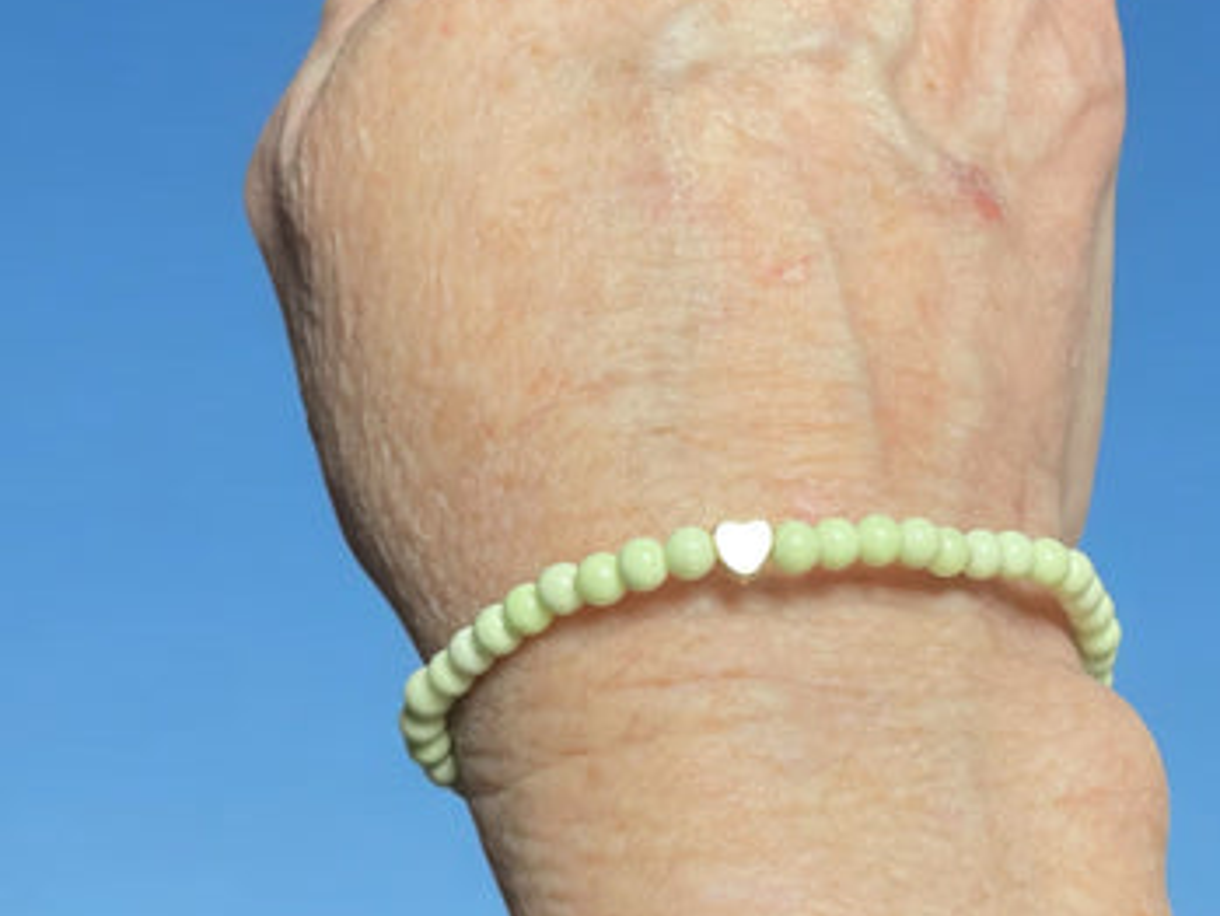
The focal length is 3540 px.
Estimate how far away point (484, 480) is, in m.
0.32
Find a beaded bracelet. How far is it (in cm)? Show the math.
Pixel: (749, 564)
Opposite edges: (407, 683), (1085, 557)
Span in the image = √((1085 - 407)² + (683 - 557)²) = 690 px
Actual span ≈ 6.0 cm
Depth = focal length × actual span / span in the image = 3540 × 6.0 / 690 = 30.8 cm
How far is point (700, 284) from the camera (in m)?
0.32
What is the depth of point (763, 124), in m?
0.33
